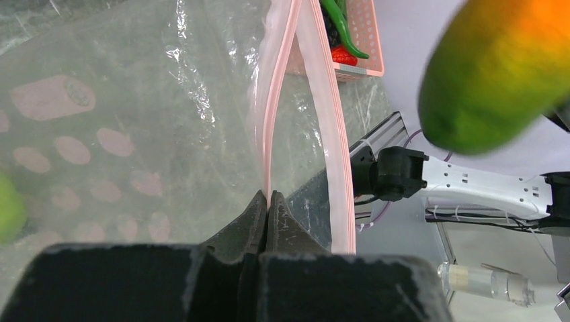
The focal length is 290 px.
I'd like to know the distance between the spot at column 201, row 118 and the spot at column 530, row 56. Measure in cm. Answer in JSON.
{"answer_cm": 35.8}
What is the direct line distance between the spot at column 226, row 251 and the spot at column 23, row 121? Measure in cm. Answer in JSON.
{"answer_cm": 32.1}
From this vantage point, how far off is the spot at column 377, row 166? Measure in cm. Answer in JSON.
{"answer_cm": 50.3}
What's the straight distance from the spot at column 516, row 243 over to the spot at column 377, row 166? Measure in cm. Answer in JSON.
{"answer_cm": 54.4}
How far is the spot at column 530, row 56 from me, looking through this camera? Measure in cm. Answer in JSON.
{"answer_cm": 11.2}
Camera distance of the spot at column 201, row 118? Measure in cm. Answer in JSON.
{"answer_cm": 40.1}
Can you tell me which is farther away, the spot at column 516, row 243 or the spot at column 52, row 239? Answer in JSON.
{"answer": "spot at column 516, row 243"}
